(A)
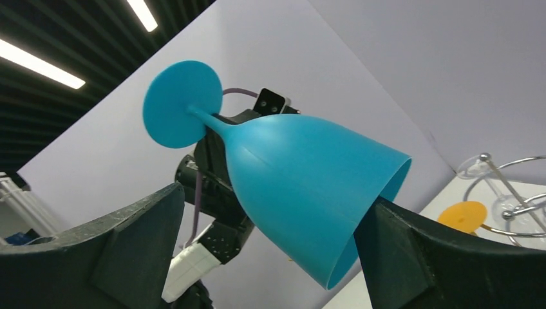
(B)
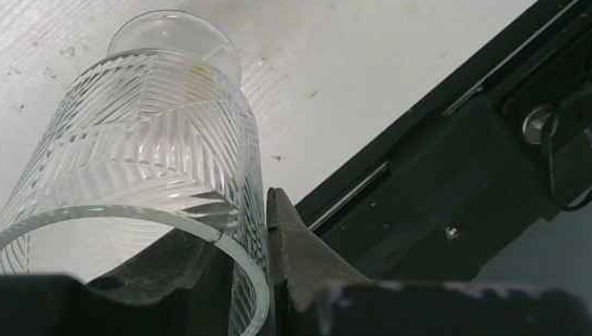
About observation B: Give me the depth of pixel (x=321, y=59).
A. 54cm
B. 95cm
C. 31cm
C. 31cm

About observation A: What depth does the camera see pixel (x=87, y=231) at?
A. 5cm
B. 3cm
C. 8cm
C. 8cm

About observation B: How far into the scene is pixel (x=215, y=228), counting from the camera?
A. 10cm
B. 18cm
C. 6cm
A. 10cm

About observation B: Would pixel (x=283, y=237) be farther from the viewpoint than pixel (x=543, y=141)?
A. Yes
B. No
B. No

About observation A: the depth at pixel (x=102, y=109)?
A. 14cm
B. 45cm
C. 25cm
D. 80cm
D. 80cm

